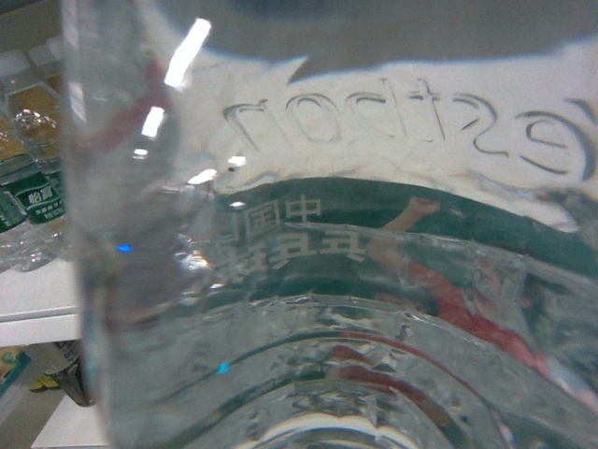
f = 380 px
[request] Find the distance between the spot at column 52, row 230 and the camera. Reply in plain English.
[reply] It's 43.7 centimetres away.
[request] Looking at this photo, is the spot at column 45, row 259 or the spot at column 17, row 176 farther from where the picture was taken? Reply in plain English.
[reply] The spot at column 45, row 259 sits farther back.
[request] Using depth, how far is the spot at column 40, row 274 from the spot at column 66, row 280? Reply in plain English.
[reply] Looks like 5.8 centimetres.
[request] Depth estimate for the spot at column 66, row 280, please. Reply in plain English.
[reply] 43.1 centimetres from the camera.
[request] How far does the spot at column 40, row 274 lie from the point of view of this shot? Reply in plain English.
[reply] I'd estimate 45.9 centimetres.
[request] At what distance from the camera does the spot at column 74, row 399 appear? Reply in plain English.
[reply] 63.9 centimetres, roughly.
